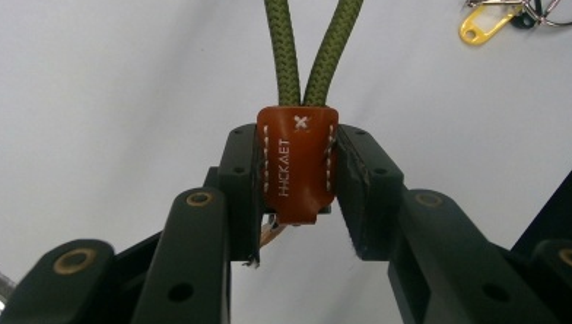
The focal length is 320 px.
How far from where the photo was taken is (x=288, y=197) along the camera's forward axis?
10.7cm

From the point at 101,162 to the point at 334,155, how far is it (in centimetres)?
20.5

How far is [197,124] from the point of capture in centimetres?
23.9

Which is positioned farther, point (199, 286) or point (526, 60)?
point (526, 60)

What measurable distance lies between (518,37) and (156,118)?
0.911ft

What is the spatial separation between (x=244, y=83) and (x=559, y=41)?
0.771 feet

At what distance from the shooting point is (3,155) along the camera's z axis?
0.783 feet

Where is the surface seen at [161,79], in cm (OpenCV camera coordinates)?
(-9.5, -6.3, 23.8)

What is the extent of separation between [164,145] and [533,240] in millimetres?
287

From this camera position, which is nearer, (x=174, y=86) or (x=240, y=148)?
(x=240, y=148)

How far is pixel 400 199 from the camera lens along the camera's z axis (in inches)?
3.18

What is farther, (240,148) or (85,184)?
(85,184)

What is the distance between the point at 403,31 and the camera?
236 millimetres

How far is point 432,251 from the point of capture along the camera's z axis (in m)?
0.06

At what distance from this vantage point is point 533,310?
5.1 centimetres

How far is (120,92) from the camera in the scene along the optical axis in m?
0.24

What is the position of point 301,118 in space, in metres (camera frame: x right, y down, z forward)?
(0.005, -0.014, 0.100)

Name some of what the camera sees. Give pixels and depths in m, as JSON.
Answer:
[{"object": "yellow tag", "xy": [482, 25], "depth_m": 0.232}]
